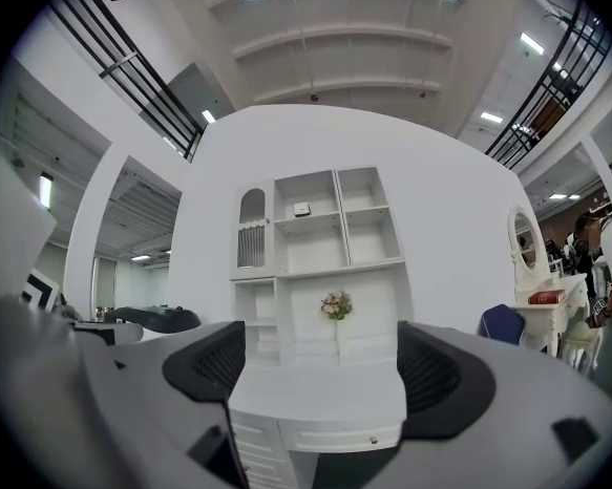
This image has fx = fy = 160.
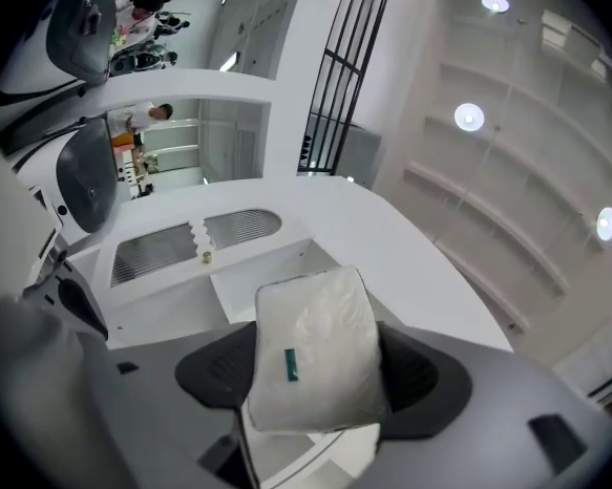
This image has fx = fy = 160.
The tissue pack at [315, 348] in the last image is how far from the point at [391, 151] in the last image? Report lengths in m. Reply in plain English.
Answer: In the real scene, the point at [391, 151] in the last image and the tissue pack at [315, 348] in the last image are separated by 4.153 m, point to point.
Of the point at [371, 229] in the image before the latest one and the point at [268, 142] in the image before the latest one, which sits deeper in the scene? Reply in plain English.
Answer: Measured from the camera, the farther of the point at [371, 229] in the image before the latest one and the point at [268, 142] in the image before the latest one is the point at [268, 142] in the image before the latest one.
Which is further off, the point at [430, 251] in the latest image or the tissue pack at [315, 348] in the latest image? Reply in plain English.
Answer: Of the point at [430, 251] in the latest image and the tissue pack at [315, 348] in the latest image, the more remote from the camera is the point at [430, 251] in the latest image.
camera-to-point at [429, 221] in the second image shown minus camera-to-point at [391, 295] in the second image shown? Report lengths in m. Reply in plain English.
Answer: The depth gap between the point at [391, 295] in the second image shown and the farther point at [429, 221] in the second image shown is 2.749 m.
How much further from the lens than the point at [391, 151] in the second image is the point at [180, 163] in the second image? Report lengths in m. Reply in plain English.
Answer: Taking the point at [391, 151] in the second image as the reference, the point at [180, 163] in the second image is farther away by 1.423 m.
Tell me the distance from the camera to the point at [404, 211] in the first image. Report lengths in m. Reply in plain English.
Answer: The distance from the camera to the point at [404, 211] in the first image is 1.019 m.
